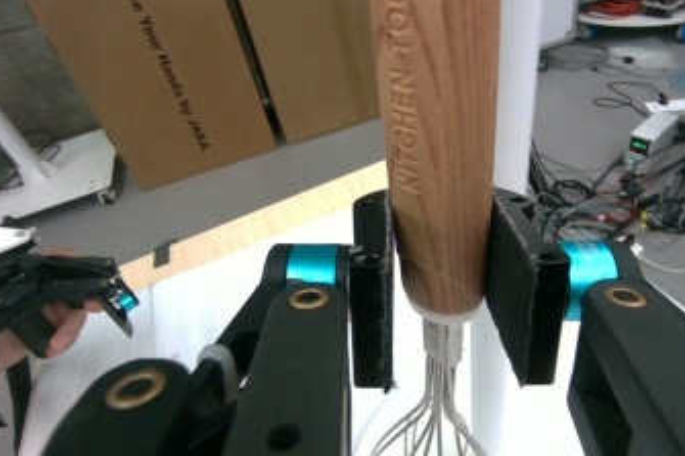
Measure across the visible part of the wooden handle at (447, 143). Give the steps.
Physical size: about 2.1 cm
Endpoints: (387, 143), (493, 143)
Size in the image = 493 - 387 = 106 px
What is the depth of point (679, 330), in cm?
6.1
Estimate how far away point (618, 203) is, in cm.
144.6
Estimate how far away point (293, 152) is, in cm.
205.8
